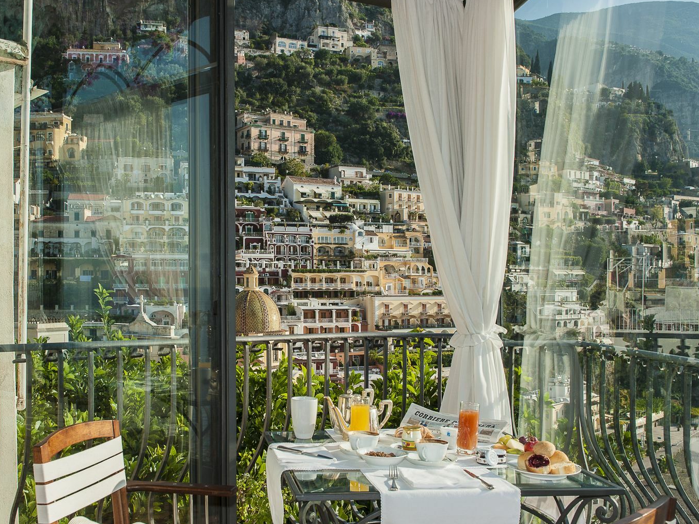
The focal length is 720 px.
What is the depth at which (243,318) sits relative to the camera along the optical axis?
368 centimetres

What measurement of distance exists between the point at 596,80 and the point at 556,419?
1.32 meters

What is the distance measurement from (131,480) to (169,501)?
0.37 meters

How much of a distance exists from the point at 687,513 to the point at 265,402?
6.80 feet

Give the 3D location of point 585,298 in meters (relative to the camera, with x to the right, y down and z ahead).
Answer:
(0.85, 0.13, 2.66)

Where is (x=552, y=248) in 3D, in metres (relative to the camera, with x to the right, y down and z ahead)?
(0.80, -0.05, 2.90)

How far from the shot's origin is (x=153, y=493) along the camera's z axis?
2744mm

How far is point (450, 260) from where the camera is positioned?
310 cm

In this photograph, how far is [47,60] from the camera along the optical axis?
2.57 metres

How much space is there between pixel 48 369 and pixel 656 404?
209cm

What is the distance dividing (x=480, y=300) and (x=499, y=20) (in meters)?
1.15

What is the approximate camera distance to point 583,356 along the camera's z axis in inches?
107

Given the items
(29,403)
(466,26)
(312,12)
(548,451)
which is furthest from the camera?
(312,12)

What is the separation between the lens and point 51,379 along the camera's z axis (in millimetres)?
2561

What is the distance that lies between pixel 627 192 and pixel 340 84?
198 cm

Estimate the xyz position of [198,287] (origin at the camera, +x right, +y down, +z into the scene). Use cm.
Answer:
(-59, 10, 278)

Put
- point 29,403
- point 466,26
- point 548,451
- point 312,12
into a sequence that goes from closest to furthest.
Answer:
point 548,451
point 29,403
point 466,26
point 312,12

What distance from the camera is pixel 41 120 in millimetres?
2545

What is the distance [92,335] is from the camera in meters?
2.62

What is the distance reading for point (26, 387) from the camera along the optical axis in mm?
2521

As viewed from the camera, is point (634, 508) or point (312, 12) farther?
point (312, 12)

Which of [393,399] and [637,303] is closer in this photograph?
[637,303]
